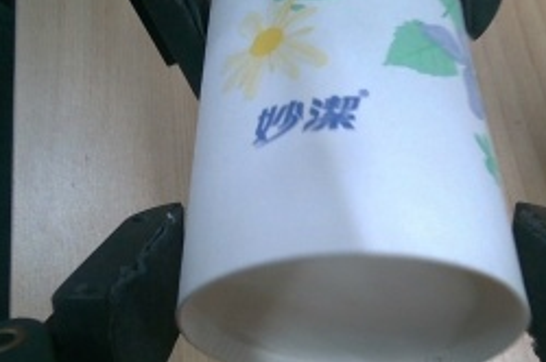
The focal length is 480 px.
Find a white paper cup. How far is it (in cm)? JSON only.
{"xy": [368, 79], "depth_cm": 6.5}
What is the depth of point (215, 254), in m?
0.07
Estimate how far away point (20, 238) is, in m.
0.18
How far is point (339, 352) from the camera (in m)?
0.09
